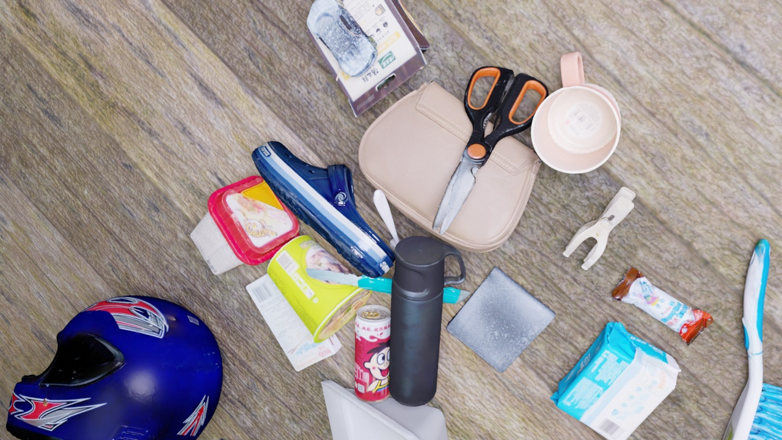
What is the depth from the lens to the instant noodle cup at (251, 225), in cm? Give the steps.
Opposite edges: (202, 258), (277, 197)
Physical span across the view ≈ 13.9 cm
Span in the image = √((277 − 202)² + (258 − 197)²) = 97 px
Focal length ≈ 560 px
Depth = focal length × physical span / span in the image = 560 × 13.9 / 97 = 80.2 cm
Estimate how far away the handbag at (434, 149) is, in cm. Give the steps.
Opposite edges: (372, 123), (517, 224)
Physical span across the view ≈ 20.9 cm
Span in the image = √((517 − 372)² + (224 − 123)²) = 177 px
Depth = focal length × physical span / span in the image = 560 × 20.9 / 177 = 66.1 cm
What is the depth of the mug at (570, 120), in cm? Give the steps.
Opposite edges: (575, 52), (575, 173)
Physical span across the view ≈ 12.6 cm
Span in the image = 173 − 52 = 121 px
Depth = focal length × physical span / span in the image = 560 × 12.6 / 121 = 58.3 cm
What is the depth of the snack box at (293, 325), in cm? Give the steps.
Opposite edges: (266, 274), (319, 361)
Physical span across the view ≈ 15.7 cm
Span in the image = √((319 − 266)² + (361 − 274)²) = 102 px
Depth = focal length × physical span / span in the image = 560 × 15.7 / 102 = 86.2 cm
